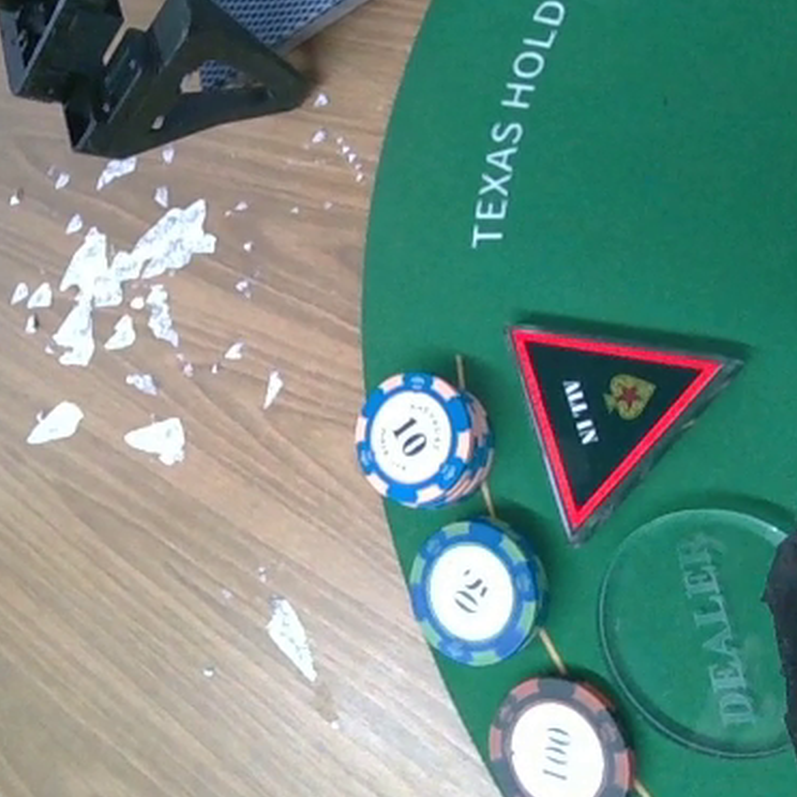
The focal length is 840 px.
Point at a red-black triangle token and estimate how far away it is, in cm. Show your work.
Pixel: (611, 401)
Opposite edges: (538, 437), (725, 383)
Apparent span = √((725 − 538)² + (437 − 383)²) = 195 px
True span ≈ 5.3 cm
Depth = focal length × true span ÷ apparent span = 840 × 5.3 ÷ 195 = 22.8 cm
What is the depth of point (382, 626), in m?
0.270
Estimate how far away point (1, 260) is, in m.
0.420
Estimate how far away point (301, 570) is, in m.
0.291
